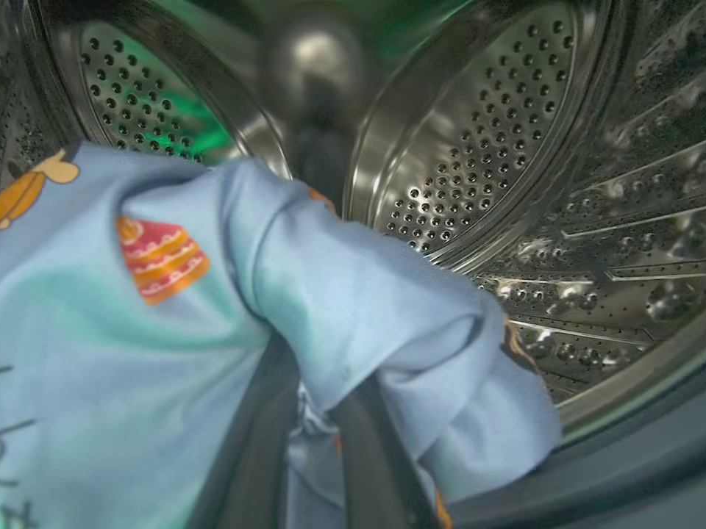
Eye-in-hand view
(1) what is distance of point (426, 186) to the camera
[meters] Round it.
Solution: approximately 0.39 meters
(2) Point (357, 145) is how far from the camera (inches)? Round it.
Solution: approximately 14 inches
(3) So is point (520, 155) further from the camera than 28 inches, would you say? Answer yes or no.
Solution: no
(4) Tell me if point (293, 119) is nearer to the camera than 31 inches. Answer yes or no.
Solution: yes
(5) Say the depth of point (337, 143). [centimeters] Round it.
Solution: approximately 35 centimeters
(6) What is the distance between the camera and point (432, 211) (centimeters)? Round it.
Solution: approximately 40 centimeters
